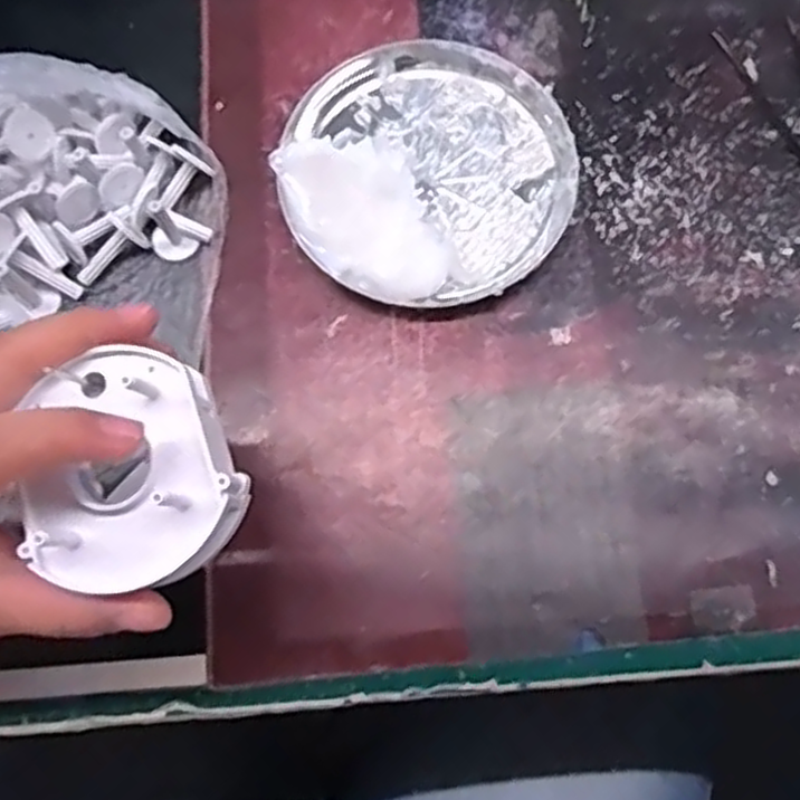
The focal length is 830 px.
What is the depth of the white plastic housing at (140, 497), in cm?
24.5
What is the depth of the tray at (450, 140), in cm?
36.4
